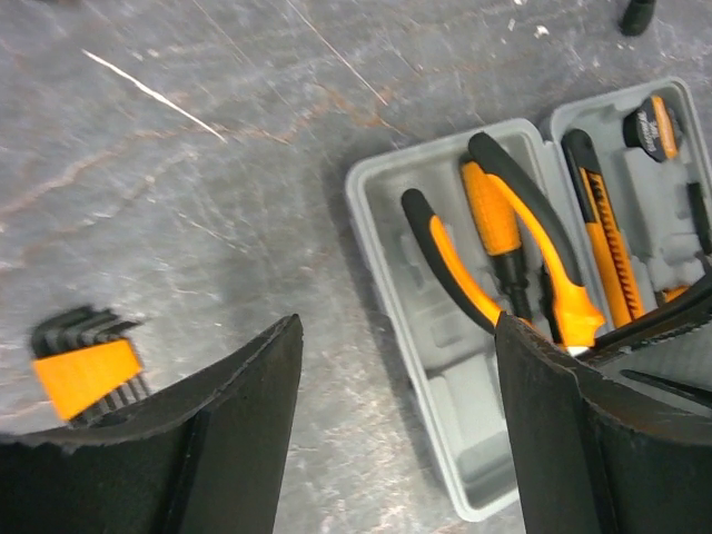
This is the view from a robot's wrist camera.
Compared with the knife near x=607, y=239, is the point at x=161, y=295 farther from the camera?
Nope
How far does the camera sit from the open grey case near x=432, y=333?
26.7 cm
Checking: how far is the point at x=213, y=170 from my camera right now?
24.5 cm
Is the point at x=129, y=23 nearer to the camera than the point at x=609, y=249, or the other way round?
The point at x=129, y=23
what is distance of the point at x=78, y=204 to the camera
23.1 cm
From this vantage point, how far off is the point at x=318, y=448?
25.5 cm
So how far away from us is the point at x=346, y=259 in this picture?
26.1 cm
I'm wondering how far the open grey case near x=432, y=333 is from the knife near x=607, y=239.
12.6 cm
